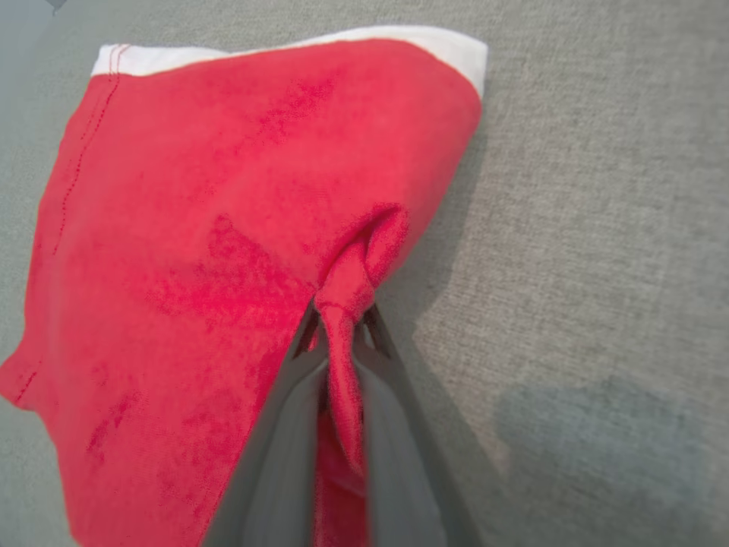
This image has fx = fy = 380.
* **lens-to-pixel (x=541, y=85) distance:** 12 cm
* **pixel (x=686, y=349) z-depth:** 9 cm
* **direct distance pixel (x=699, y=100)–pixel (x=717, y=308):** 6 cm
